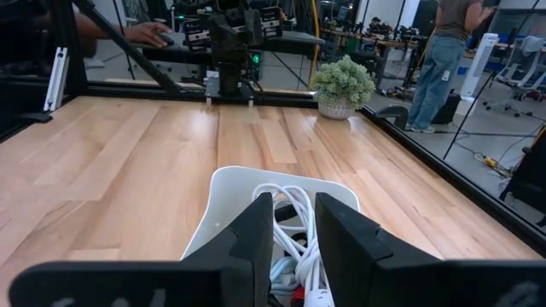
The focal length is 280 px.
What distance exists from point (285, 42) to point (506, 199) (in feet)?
6.690

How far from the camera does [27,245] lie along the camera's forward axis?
0.264 m

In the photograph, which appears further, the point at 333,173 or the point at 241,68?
the point at 241,68

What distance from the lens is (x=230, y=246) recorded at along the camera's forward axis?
6.3 cm

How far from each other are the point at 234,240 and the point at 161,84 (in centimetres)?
69.6

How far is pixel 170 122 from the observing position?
0.574 m

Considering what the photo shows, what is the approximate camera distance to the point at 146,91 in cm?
68.9

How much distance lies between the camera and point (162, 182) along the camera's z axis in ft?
1.246

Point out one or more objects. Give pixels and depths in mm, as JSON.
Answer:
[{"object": "white bin", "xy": [209, 226], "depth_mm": 243}]

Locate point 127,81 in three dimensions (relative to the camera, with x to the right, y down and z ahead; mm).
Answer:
(-398, -204, 762)

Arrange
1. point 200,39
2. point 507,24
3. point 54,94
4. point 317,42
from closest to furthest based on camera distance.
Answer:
point 200,39 → point 54,94 → point 317,42 → point 507,24

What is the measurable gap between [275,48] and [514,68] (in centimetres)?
543.4

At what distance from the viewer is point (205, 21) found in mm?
504

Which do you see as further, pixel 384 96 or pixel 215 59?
pixel 384 96

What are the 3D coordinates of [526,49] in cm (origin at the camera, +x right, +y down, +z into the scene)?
(401.2, -165.1, 430.9)

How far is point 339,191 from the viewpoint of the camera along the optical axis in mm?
272

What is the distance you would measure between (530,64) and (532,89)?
0.408 m

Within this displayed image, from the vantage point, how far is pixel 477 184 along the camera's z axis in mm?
441
